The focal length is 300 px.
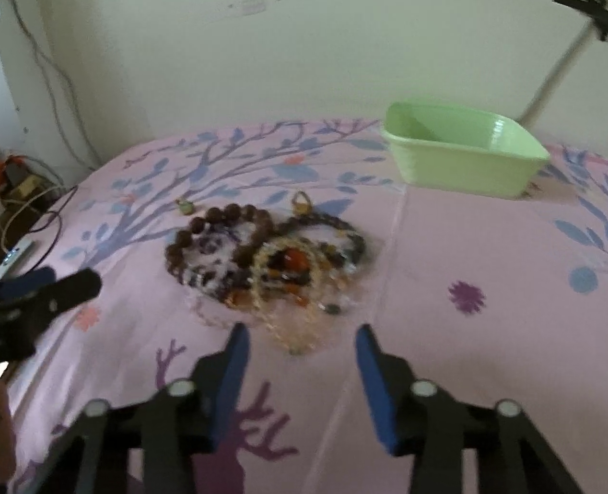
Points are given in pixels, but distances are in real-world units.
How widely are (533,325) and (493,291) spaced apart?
38mm

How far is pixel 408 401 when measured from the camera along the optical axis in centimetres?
7.1

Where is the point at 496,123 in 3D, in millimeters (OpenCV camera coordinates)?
(257, -168, 309)

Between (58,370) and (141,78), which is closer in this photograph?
(58,370)

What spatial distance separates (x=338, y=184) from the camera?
294mm

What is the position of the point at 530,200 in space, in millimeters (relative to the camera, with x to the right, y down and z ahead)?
(232, -52, 236)

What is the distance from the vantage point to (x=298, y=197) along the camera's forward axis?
0.287 meters

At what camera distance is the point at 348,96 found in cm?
39.3

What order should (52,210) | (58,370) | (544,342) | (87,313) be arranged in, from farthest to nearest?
(52,210), (87,313), (58,370), (544,342)

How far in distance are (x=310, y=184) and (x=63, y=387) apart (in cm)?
30.2

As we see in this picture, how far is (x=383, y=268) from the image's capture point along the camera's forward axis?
7.85 inches

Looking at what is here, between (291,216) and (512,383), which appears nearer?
(512,383)

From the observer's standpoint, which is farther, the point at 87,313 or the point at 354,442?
the point at 87,313

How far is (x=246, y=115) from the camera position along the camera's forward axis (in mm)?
466

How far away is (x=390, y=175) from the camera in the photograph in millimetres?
297

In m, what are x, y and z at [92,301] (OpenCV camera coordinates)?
(-0.197, 0.048, 0.220)

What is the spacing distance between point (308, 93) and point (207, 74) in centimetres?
18.1

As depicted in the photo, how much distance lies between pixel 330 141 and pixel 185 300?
0.290 meters

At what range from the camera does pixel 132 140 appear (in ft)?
1.848

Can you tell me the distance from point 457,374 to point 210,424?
130 millimetres

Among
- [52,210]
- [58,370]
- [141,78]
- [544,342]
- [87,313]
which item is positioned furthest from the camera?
[141,78]

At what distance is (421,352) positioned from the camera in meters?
0.148

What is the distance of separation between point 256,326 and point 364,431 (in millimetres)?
92
